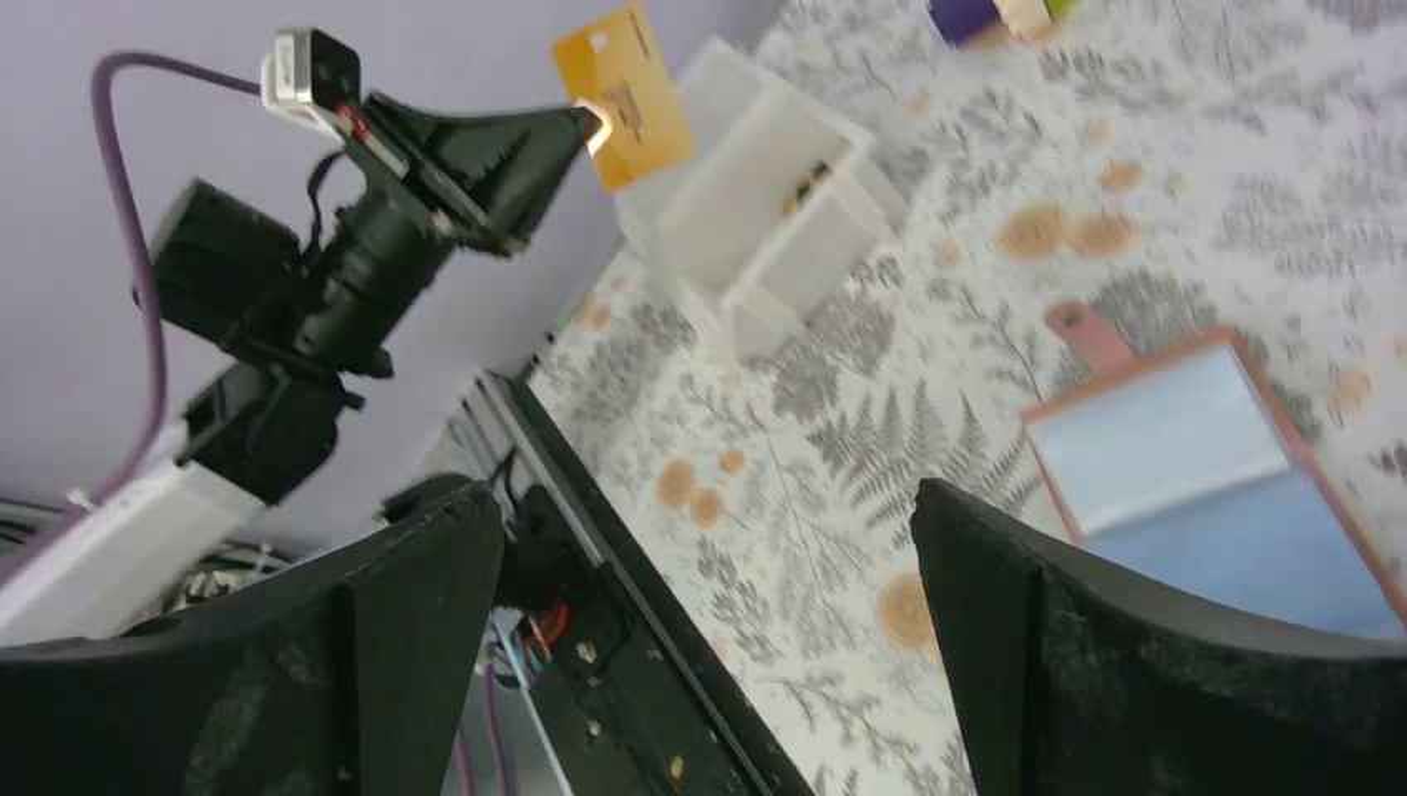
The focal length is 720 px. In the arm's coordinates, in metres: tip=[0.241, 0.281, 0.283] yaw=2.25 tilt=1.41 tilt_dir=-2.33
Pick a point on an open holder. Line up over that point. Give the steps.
Open holder: at (1195, 456)
Going straight down, the gripper lands at: (1089, 651)
Offset right in the picture: about 0.067 m
Offset up in the picture: about 0.077 m
Picture right, in the arm's axes = (cos(yaw), sin(yaw)) = (cos(2.25), sin(2.25)) = (-0.628, 0.778)
Picture up, in the arm's axes = (-sin(yaw), cos(yaw)) = (-0.778, -0.628)
Move = offset right * picture right + offset up * picture up = 0.067 * (-0.628, 0.778) + 0.077 * (-0.778, -0.628) = (-0.102, 0.004) m
New position = tip + move = (0.241, 0.281) + (-0.102, 0.004) = (0.139, 0.285) m
Length of the move = sqrt((-0.102)^2 + 0.004^2) = 0.102 m
Lined up before the move (within 0.02 m)? 0.102 >= 0.02, so no
